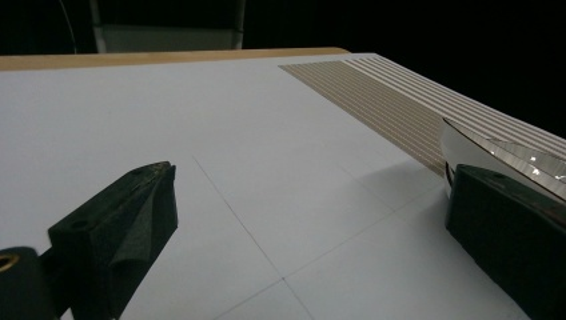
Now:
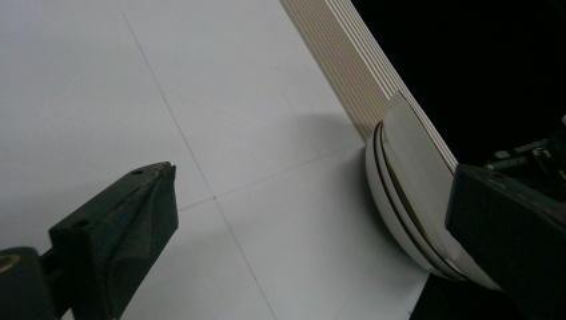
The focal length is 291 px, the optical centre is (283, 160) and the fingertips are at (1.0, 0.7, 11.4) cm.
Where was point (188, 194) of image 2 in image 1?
[257, 280]
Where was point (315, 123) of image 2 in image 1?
[380, 180]
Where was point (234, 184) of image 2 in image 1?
[301, 261]
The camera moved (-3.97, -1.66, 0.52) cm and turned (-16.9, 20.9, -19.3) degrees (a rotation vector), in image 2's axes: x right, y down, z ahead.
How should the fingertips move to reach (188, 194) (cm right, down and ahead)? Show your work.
Match in image 1: (257, 280)
Lens distortion: small
Corrected for the turn = (257, 280) rotated by (16.9, -20.9, 19.3) degrees = (121, 163)
Parallax in x = 121 - 188 = -67 px
Pixels from centre = 121 - 283 = -162 px
Depth = (focal length · move right - pixels from centre · move ahead) / parallax = (291 · (-3.97) - (-162) · 0.52) / (-67) = (-1155.27 - (-84.24)) / (-67) = -1071.03 / (-67) = 16.0 cm
Right of the camera = (x - centre x) · depth / focal length = (188 - 283) · 16.0 / 291 = -5.2 cm
Down from the camera = (y - centre y) · depth / focal length = (194 - 160) · 16.0 / 291 = 1.9 cm
Offset = (right, down, depth) - fingertips = (-5.2, 1.9, 16.0) - (1.0, 0.7, 11.4) = (-6.2, 1.2, 4.6) cm
Is that point where the fingertips would close? no
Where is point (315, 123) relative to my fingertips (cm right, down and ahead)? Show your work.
Match in image 1: (380, 180)
Lens distortion: small
Corrected for the turn = (380, 180) rotated by (16.9, -20.9, 19.3) degrees = (275, 107)
Parallax in x = 275 - 315 = -40 px
Pixels from centre = 275 - 283 = -8 px
Depth = (focal length · move right - pixels from centre · move ahead) / parallax = (291 · (-3.97) - (-8) · 0.52) / (-40) = (-1155.27 - (-4.16)) / (-40) = -1151.11 / (-40) = 28.8 cm
Right of the camera = (x - centre x) · depth / focal length = (315 - 283) · 28.8 / 291 = 3.2 cm
Down from the camera = (y - centre y) · depth / focal length = (123 - 160) · 28.8 / 291 = -3.7 cm
Offset = (right, down, depth) - fingertips = (3.2, -3.7, 28.8) - (1.0, 0.7, 11.4) = (2.2, -4.4, 17.4) cm
Is that point where the fingertips would close? no
